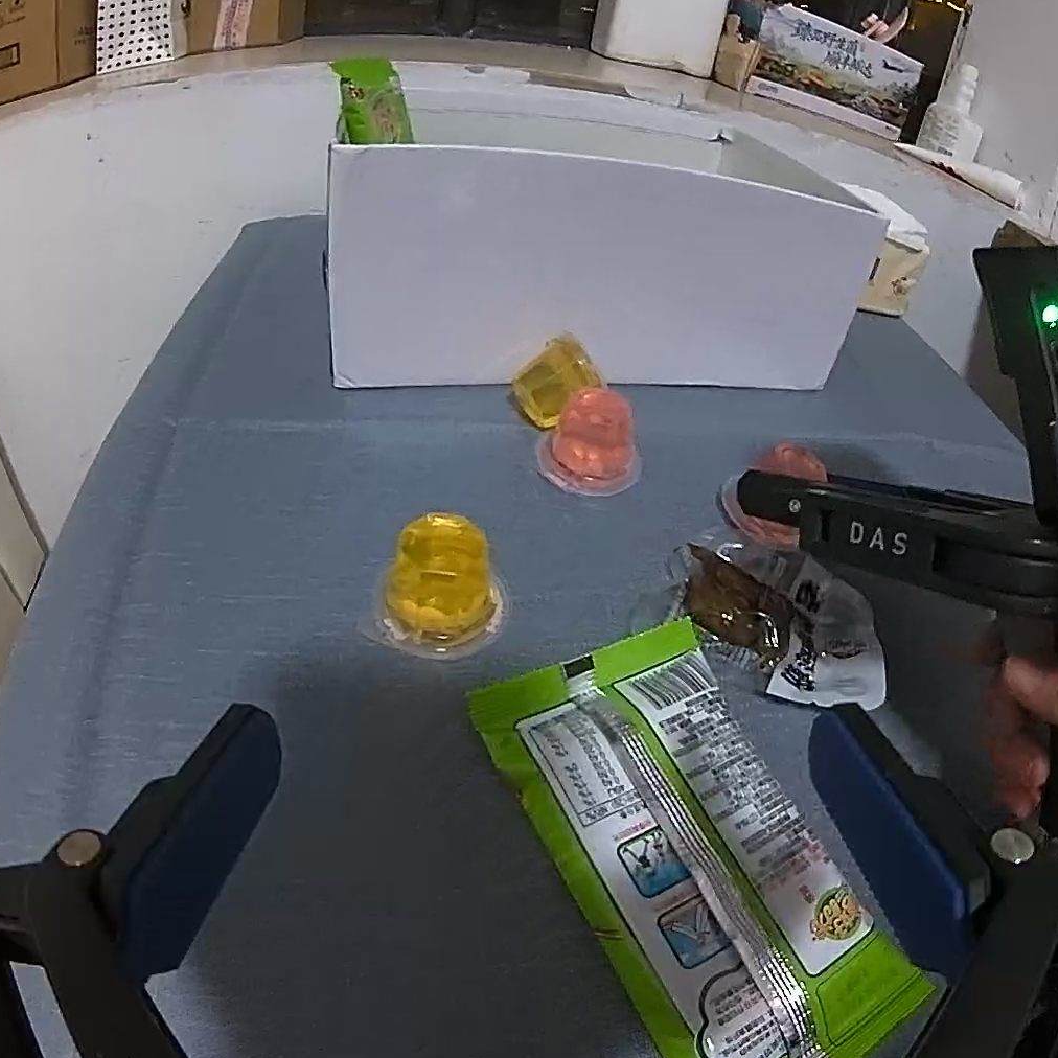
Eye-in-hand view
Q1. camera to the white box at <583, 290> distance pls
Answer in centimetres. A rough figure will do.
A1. around 28 cm

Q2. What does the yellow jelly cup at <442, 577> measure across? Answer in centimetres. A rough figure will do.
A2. around 4 cm

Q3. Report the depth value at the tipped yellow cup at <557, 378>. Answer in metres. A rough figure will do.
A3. around 0.28 m

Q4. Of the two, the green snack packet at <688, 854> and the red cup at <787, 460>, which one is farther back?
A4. the red cup

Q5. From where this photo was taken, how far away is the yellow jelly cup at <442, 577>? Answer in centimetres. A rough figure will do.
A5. around 19 cm

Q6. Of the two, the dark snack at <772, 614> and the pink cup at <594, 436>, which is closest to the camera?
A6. the dark snack

